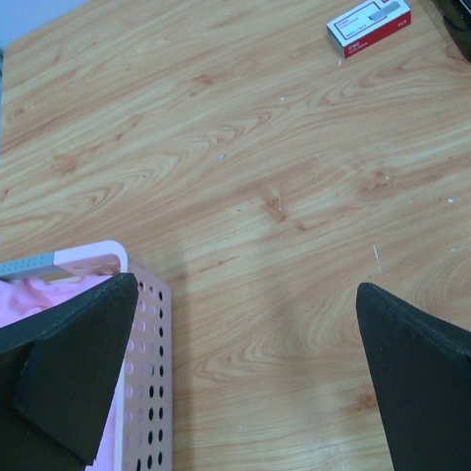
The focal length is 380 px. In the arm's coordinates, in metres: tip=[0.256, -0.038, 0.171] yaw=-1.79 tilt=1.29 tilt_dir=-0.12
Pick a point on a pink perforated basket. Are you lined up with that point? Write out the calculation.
Pink perforated basket: pixel (143, 396)
Going straight down, the gripper lands at: (314, 343)
Error right in the picture ≈ -0.110 m
Error up in the picture ≈ -0.040 m
Picture right, in the arm's axes = (cos(yaw), sin(yaw)) = (cos(-1.79), sin(-1.79)) = (-0.217, -0.976)
Picture up, in the arm's axes = (-sin(yaw), cos(yaw)) = (0.976, -0.217)
Move = error right × picture right + error up × picture up = -0.110 × (-0.217, -0.976) + (-0.040) × (0.976, -0.217) = (-0.015, 0.116) m
Goal = tip + move = (0.256, -0.038) + (-0.015, 0.116) = (0.241, 0.078) m
Length of the move = √((-0.015)² + 0.116²) = 0.117 m
Lined up (within 0.02 m)? 0.117 ≥ 0.02, so no
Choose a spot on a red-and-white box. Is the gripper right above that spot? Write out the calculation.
Red-and-white box: pixel (368, 24)
Going straight down, the gripper lands at: (314, 343)
Error right in the picture ≈ 0.069 m
Error up in the picture ≈ 0.287 m
Picture right, in the arm's axes = (cos(yaw), sin(yaw)) = (cos(-1.79), sin(-1.79)) = (-0.217, -0.976)
Picture up, in the arm's axes = (-sin(yaw), cos(yaw)) = (0.976, -0.217)
Move = error right × picture right + error up × picture up = 0.069 × (-0.217, -0.976) + 0.287 × (0.976, -0.217) = (0.265, -0.130) m
Goal = tip + move = (0.256, -0.038) + (0.265, -0.130) = (0.521, -0.168) m
Length of the move = √(0.265² + (-0.130)²) = 0.295 m
Lined up (within 0.02 m)? 0.295 ≥ 0.02, so no
